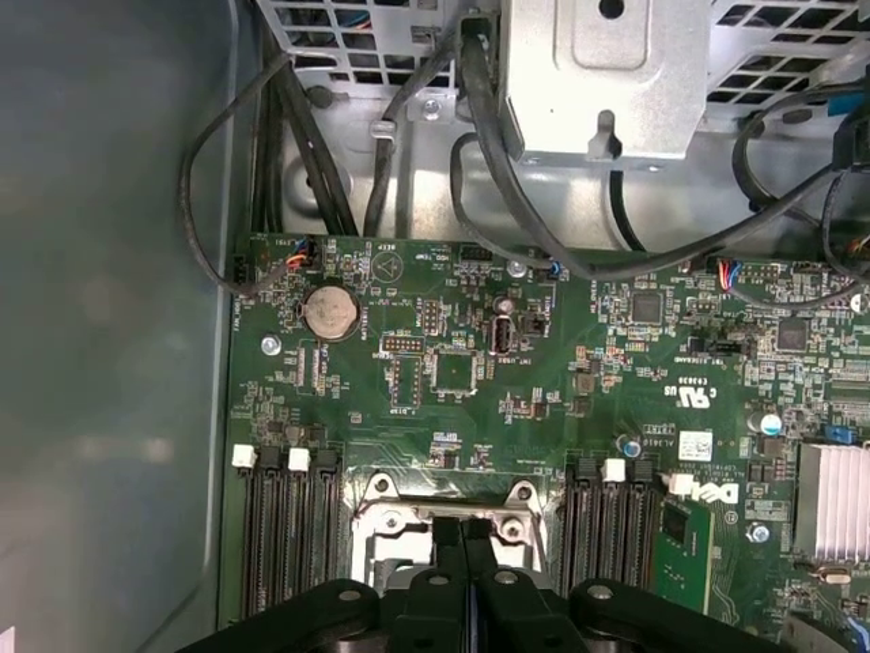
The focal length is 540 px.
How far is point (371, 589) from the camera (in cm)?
10.7
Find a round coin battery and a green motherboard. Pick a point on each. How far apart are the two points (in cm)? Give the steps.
Round coin battery: pixel (331, 313), depth ≈ 20.5 cm
Green motherboard: pixel (449, 367), depth ≈ 21.1 cm
Gap in the image plane ≈ 5.0 cm
Depth gap = 21.1 - 20.5 = 0.6 cm
Straight-line distance = √(gap in the image plane² + depth gap²) = √(5.0² + 0.6²) = 5.0 cm
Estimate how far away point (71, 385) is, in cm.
12.3
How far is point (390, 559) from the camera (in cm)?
20.4
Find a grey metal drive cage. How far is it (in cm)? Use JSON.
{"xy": [613, 67], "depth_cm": 12.8}
